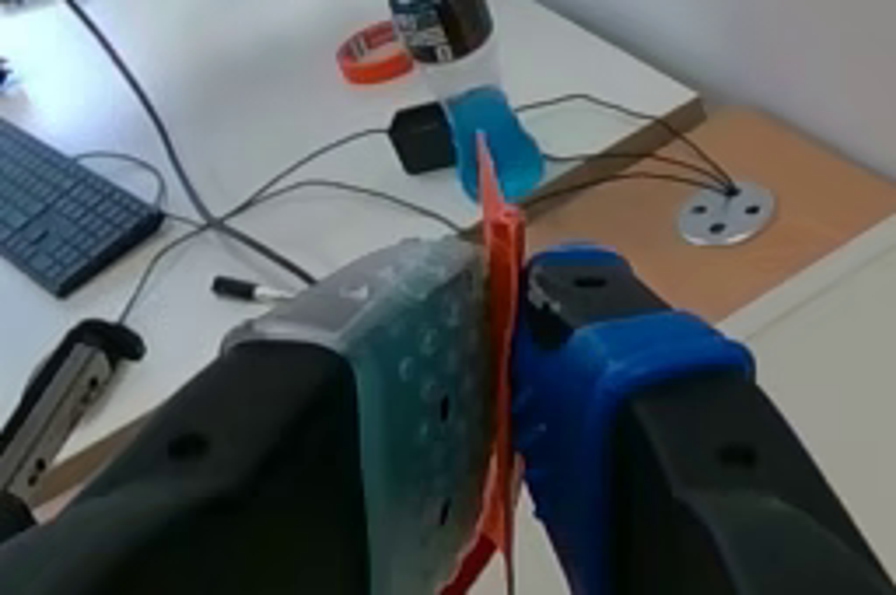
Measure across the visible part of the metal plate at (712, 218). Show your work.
True size ≈ 7.5 cm
Edges: (677, 226), (776, 206)
Size in pixels = √((776 − 677)² + (226 − 206)²) = 101 px
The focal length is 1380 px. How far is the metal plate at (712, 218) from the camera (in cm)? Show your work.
Depth = focal length × true size / size in pixels = 1380 × 7.5 / 101 = 102.5 cm
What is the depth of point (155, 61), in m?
1.486
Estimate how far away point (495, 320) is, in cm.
12.6
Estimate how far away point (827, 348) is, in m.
0.558
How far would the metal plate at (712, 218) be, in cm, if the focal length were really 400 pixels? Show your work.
Depth = focal length × true size / size in pixels = 400 × 7.5 / 101 = 29.7 cm
